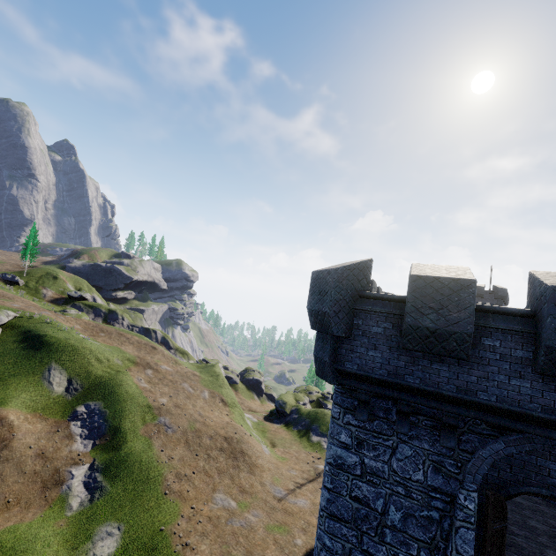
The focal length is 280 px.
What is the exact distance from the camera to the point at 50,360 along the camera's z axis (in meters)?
30.9

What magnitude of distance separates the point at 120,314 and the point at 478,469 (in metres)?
60.3

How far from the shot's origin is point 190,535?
1871 cm

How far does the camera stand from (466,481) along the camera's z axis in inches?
258

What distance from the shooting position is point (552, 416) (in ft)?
18.9

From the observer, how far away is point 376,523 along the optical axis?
7229 mm

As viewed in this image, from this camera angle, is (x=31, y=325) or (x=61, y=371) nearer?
(x=61, y=371)

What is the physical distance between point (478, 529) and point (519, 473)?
1.79 metres

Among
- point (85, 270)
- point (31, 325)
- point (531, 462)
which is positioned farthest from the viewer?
point (85, 270)

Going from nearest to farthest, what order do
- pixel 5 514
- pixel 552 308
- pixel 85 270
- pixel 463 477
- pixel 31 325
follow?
1. pixel 552 308
2. pixel 463 477
3. pixel 5 514
4. pixel 31 325
5. pixel 85 270

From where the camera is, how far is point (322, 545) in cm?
772

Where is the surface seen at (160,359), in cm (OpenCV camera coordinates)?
(-1736, 1209, 4150)

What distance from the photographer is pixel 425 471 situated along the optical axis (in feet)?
22.8

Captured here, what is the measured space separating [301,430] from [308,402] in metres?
12.5

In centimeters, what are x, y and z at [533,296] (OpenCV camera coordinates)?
(577, 44, 641)

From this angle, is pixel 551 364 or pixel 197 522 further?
pixel 197 522

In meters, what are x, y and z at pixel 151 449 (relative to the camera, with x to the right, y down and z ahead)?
(-11.19, 15.20, 24.89)

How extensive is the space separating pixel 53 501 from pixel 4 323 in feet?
74.3

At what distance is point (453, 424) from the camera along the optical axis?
21.6 feet

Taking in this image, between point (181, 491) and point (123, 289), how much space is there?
6236 centimetres

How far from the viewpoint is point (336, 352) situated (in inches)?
307

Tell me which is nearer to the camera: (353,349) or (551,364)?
(551,364)

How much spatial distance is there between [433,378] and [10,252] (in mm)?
101203
